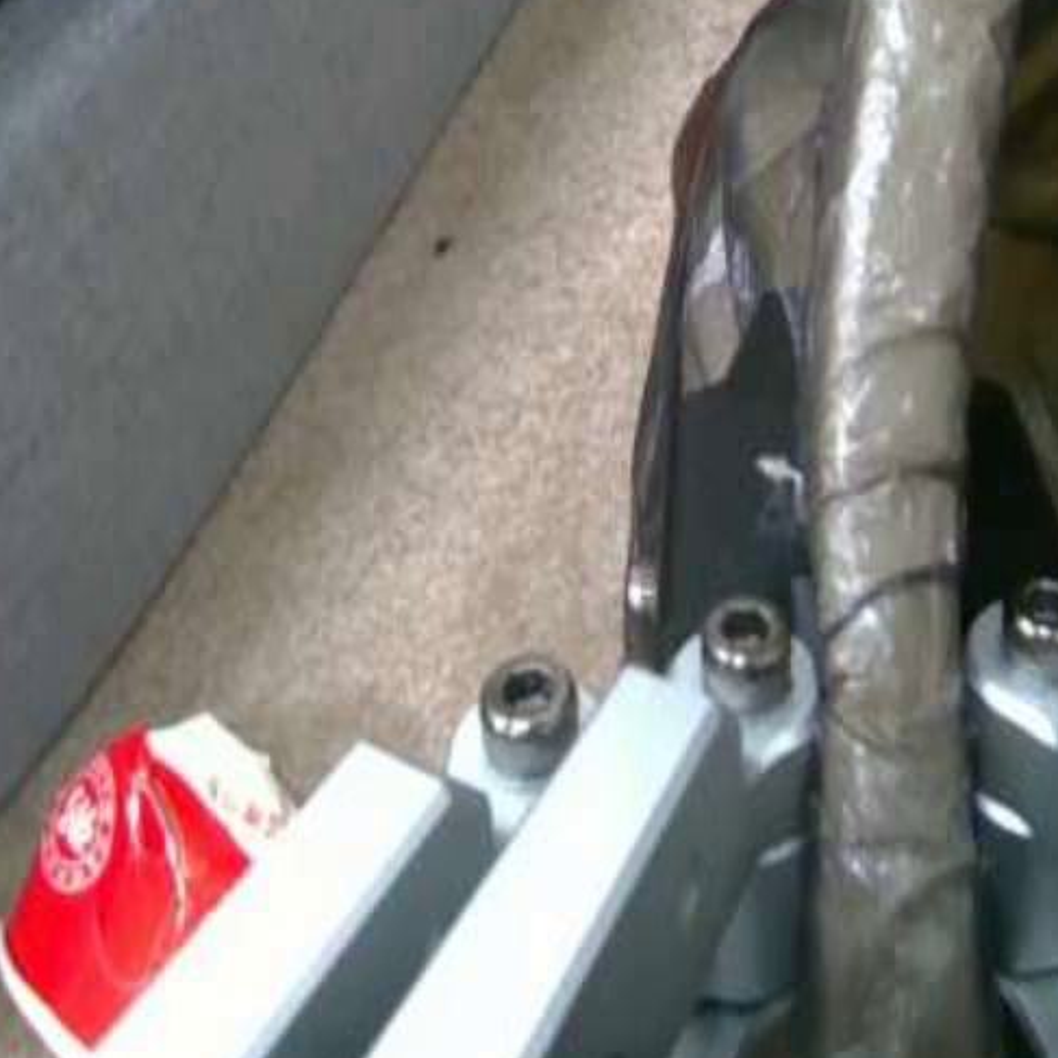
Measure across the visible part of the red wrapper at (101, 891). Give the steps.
True size ≈ 12.2 cm
Edge pixels: (11, 995), (237, 737)
Size in pixels = √((237 - 11)² + (995 - 737)²) = 343 px
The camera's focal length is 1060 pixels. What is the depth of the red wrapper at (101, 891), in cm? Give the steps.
Distance = focal length × true size / size in pixels = 1060 × 12.2 / 343 = 37.7 cm
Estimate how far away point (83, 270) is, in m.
0.39
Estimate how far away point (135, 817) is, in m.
0.37
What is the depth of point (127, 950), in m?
0.37
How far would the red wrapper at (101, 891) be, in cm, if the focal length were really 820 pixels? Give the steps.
Distance = focal length × true size / size in pixels = 820 × 12.2 / 343 = 29.2 cm
